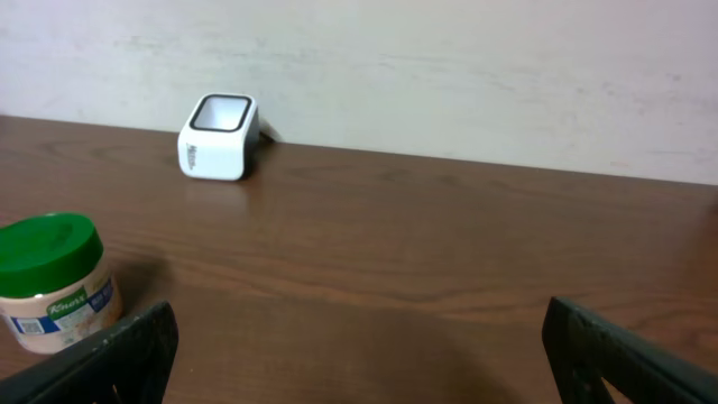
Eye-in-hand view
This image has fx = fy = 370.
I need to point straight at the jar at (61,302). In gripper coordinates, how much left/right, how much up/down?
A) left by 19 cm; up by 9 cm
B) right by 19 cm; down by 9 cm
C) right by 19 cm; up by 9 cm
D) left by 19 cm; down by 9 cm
D
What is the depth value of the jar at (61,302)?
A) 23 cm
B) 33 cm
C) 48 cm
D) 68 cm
A
